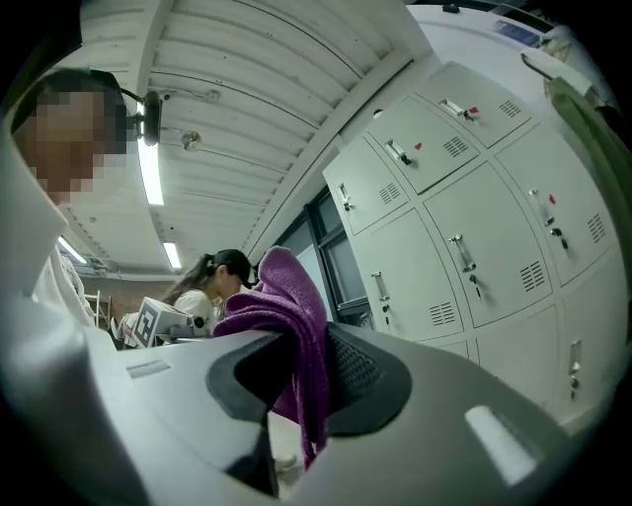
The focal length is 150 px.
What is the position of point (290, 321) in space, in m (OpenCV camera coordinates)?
(-0.014, 0.046, 0.089)

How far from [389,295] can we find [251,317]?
0.536 meters

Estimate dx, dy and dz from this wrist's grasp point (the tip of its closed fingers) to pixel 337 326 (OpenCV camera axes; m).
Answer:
(0.024, 0.000, -0.010)

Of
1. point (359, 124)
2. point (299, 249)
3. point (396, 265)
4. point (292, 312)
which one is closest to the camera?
point (292, 312)

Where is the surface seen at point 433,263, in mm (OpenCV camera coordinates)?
(381, 43, 398)

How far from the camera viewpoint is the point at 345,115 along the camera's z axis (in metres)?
1.231

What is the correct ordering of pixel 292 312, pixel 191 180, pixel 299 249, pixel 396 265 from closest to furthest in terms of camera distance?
pixel 292 312, pixel 396 265, pixel 191 180, pixel 299 249

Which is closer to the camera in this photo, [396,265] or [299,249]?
[396,265]

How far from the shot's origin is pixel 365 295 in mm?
1510

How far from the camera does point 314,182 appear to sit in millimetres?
1892

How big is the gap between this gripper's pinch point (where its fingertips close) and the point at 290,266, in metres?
0.042

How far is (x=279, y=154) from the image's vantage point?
1.696 meters

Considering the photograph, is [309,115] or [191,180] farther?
[191,180]

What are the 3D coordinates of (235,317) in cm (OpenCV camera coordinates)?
(-5.3, 4.7, 9.0)

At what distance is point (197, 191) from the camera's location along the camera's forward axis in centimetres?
177.4

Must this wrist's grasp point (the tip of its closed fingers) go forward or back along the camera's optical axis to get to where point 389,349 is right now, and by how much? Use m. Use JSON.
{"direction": "back", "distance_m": 0.044}

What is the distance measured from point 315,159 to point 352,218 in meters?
1.397

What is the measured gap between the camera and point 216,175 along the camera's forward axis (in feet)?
5.485

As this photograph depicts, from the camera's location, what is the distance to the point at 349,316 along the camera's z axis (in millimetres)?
1660

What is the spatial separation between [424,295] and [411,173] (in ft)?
1.420

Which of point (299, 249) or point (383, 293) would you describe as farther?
point (299, 249)

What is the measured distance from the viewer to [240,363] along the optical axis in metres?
0.055

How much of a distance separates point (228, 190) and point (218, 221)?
84.1cm

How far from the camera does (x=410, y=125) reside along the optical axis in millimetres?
434

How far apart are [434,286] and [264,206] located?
2.620 meters

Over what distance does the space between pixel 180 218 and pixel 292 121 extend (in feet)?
7.986

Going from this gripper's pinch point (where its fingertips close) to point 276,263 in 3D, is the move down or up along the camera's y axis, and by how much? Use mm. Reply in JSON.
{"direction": "up", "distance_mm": 43}
